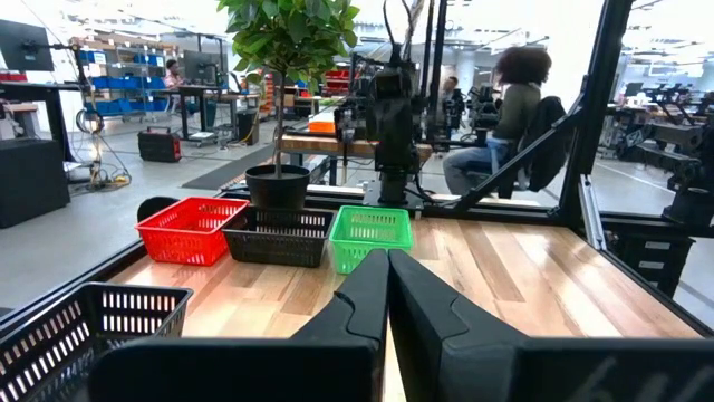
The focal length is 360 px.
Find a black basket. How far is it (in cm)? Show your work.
Location: (273, 236)
Edges: (223, 232), (324, 240)
Size in the image = sqrt((324 - 223)^2 + (240 - 232)^2) = 101 px
Real size: about 14.9 cm
Distance from the camera = focal length * real size / size in the image = 360 * 14.9 / 101 = 53.1 cm
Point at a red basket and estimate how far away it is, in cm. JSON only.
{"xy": [184, 240], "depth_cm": 51.5}
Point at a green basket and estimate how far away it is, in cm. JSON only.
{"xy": [368, 228], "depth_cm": 65.7}
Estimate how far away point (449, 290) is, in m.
0.075
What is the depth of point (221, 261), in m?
0.551
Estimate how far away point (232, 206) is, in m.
0.648
